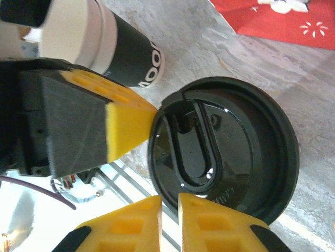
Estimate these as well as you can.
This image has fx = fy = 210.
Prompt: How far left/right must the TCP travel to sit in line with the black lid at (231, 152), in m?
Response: Should be 0.028 m to the right.

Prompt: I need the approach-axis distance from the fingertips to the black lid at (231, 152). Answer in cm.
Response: That'd be 1.1 cm.

